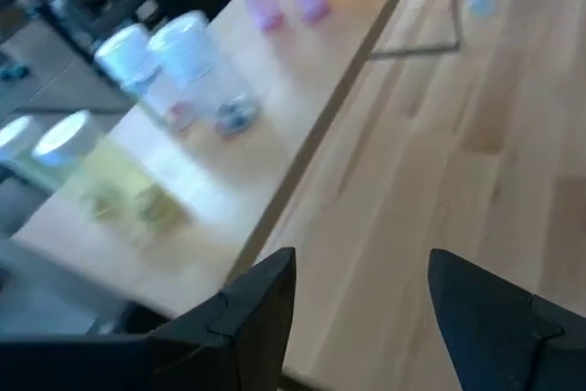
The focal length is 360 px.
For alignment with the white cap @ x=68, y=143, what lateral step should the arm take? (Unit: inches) left: 5 in
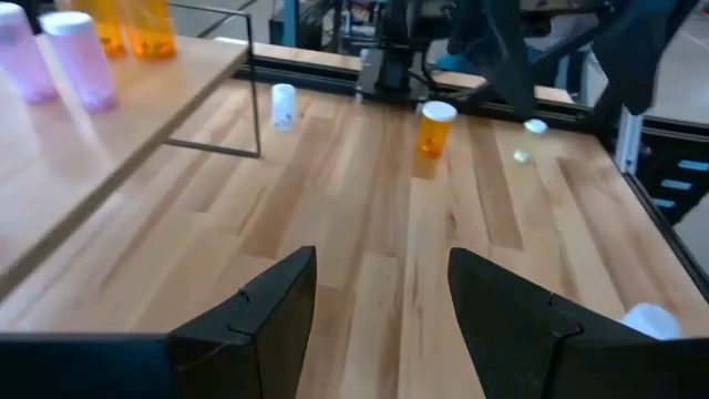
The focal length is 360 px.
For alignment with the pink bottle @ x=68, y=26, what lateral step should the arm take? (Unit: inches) left: 8 in
